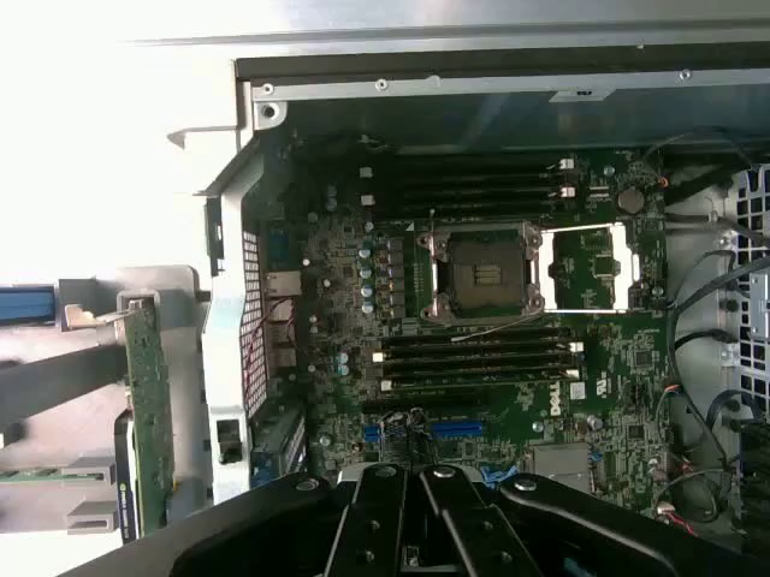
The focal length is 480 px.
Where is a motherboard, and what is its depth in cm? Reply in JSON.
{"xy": [466, 305], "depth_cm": 35.9}
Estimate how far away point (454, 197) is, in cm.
35.7
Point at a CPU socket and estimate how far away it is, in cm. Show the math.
Location: (485, 269)
Edge pixels: (431, 276), (537, 272)
Size in the image = sqrt((537 - 431)^2 + (276 - 272)^2) = 106 px
Actual size: about 8.0 cm
Distance from the camera = focal length * actual size / size in the image = 480 * 8.0 / 106 = 36.2 cm
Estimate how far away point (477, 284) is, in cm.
35.9
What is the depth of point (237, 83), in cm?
20.5
